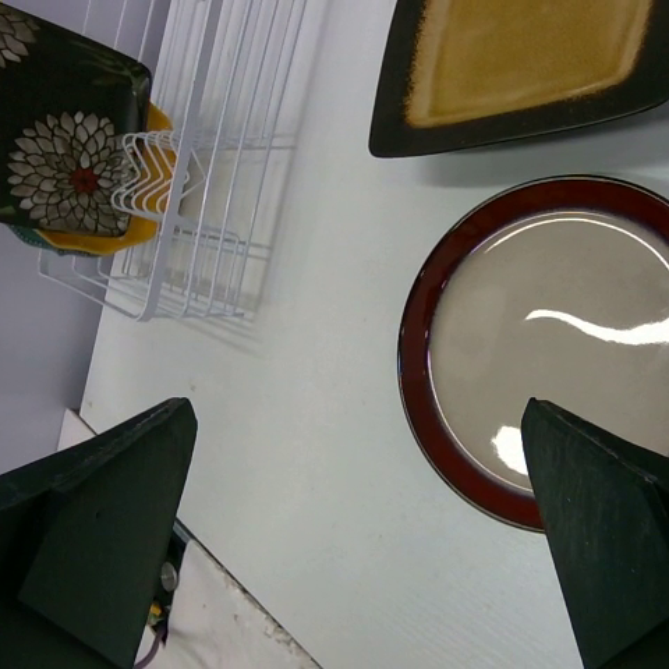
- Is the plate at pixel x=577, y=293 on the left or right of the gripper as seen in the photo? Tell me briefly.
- Pretty sure it's right.
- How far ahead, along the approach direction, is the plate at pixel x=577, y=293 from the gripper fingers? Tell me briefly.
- Approx. 14.5 centimeters.
